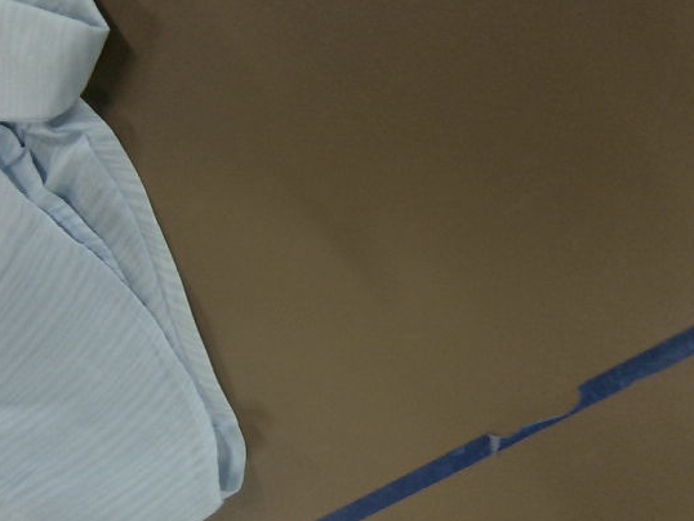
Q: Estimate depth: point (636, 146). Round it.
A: I'd estimate 8 inches.
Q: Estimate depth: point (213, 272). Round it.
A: I'd estimate 10 inches.
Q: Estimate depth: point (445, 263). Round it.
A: I'd estimate 9 inches.
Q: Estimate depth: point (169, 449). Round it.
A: I'd estimate 11 inches.
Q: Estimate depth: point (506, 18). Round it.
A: I'd estimate 8 inches.
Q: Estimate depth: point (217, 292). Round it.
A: I'd estimate 10 inches.
